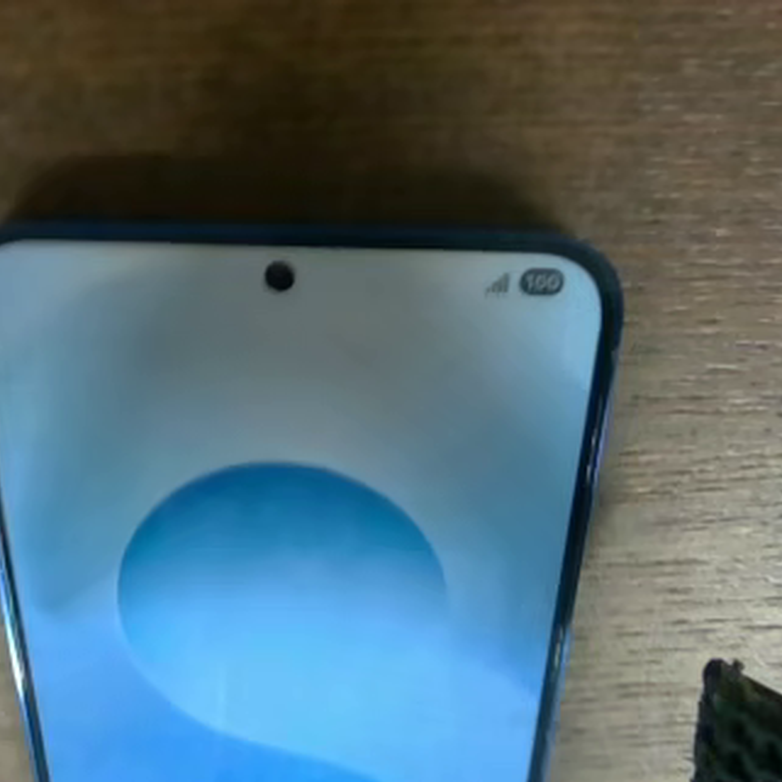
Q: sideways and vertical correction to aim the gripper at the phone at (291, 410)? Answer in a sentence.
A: Centering the claw on the phone means moving it 0.3 cm left and 3.5 cm up.
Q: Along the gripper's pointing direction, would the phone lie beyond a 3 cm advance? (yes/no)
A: no
